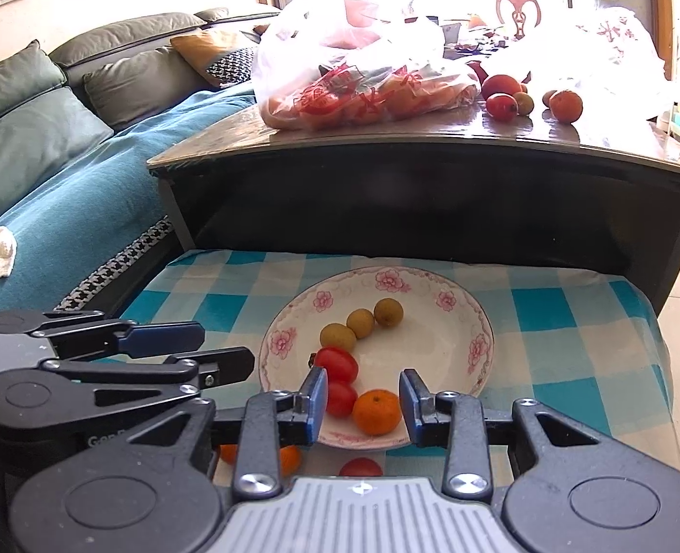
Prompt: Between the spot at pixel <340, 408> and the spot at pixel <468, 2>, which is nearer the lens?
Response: the spot at pixel <340, 408>

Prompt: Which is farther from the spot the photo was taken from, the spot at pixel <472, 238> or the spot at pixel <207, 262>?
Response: the spot at pixel <207, 262>

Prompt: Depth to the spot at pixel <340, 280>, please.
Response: 13.3 inches

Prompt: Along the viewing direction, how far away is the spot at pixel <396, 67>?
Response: 12.5 inches

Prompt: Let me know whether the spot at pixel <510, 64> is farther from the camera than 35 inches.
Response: no

